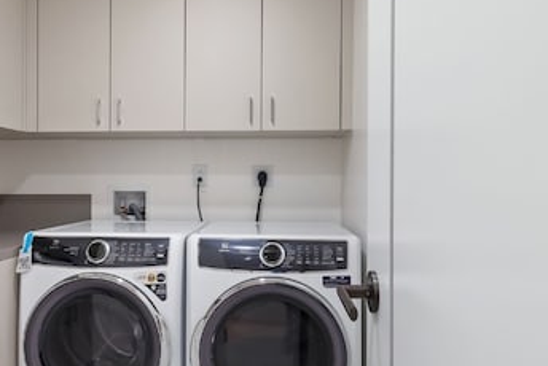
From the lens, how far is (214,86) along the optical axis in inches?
96.3

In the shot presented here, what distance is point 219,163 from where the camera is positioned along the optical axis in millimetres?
2727

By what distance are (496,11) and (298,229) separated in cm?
190

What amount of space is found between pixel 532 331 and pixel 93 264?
184cm

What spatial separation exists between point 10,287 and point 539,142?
2.08 meters

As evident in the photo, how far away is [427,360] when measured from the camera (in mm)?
561

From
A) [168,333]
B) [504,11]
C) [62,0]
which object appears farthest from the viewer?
[62,0]

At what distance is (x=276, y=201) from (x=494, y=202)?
7.70 feet

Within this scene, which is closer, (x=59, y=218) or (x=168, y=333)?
(x=168, y=333)

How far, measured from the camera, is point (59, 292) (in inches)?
75.4

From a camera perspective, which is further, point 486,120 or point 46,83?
point 46,83

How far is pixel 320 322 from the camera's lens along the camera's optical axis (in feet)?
6.36

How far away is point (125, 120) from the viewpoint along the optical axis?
8.02ft

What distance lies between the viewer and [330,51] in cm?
245

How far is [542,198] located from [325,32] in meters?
2.24

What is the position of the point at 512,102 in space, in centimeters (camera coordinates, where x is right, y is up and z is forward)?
(16, 6, 37)

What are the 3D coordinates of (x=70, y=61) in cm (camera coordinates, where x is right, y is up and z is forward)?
(-101, 61, 245)

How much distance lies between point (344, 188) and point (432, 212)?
211cm

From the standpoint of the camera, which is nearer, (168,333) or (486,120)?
(486,120)

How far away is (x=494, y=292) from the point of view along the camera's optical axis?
1.29 ft

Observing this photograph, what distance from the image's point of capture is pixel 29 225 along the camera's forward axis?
2.70m

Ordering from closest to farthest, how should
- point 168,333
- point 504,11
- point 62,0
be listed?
point 504,11 < point 168,333 < point 62,0

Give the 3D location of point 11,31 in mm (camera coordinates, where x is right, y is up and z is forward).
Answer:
(-1239, 718, 2300)
